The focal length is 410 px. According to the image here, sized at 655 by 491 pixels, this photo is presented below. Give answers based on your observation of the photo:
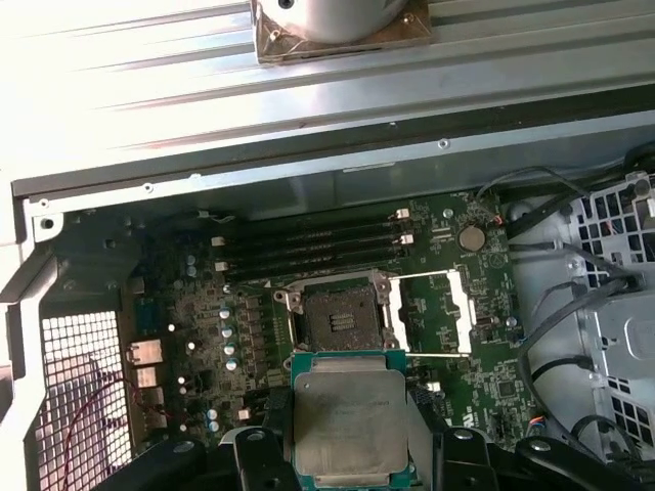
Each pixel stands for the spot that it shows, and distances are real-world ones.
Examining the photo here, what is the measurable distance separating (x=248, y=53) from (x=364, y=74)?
0.11 meters

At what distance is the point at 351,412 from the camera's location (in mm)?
156

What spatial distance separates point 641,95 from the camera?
0.603ft

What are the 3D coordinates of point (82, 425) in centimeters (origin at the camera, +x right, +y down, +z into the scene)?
(-14.5, 10.5, 24.1)

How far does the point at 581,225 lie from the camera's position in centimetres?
33.0

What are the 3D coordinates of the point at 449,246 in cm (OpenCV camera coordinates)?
(10.1, -0.3, 33.0)

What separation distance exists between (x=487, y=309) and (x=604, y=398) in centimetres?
12.3

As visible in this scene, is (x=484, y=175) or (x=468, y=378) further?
(x=468, y=378)

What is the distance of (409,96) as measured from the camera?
14.17 inches

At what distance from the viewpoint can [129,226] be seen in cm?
27.2

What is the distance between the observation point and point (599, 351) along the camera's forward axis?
246 millimetres

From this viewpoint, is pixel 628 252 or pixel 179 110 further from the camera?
pixel 179 110

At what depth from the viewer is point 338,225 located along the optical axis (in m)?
0.33

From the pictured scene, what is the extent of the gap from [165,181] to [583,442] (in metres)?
0.37

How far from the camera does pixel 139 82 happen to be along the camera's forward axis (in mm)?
369

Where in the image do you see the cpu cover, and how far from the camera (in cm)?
(434,312), 32.7 cm

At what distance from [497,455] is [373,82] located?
1.082 ft

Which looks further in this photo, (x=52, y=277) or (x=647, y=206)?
(x=647, y=206)
